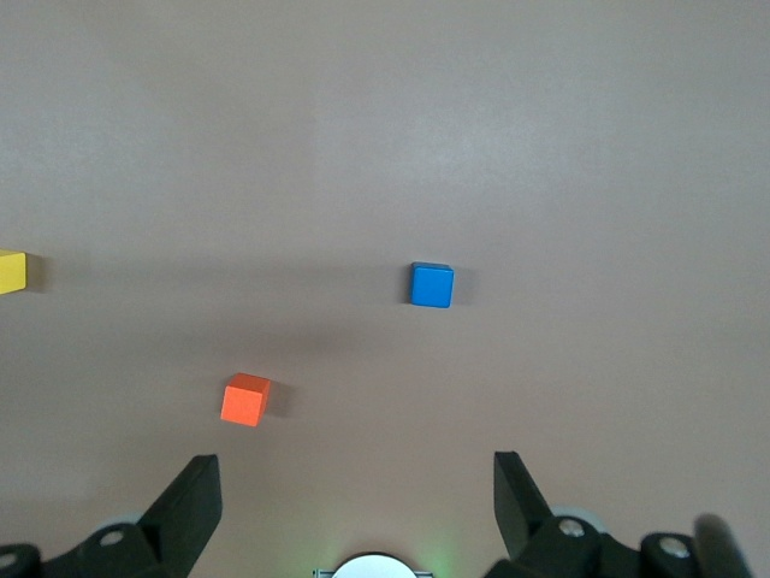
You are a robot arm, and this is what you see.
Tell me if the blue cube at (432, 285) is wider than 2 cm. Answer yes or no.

Yes

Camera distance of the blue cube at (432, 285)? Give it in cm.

58.9

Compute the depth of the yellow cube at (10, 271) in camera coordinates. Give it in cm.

59.8

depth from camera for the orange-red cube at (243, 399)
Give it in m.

0.620

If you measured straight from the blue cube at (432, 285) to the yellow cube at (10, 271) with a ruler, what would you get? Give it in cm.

54.6

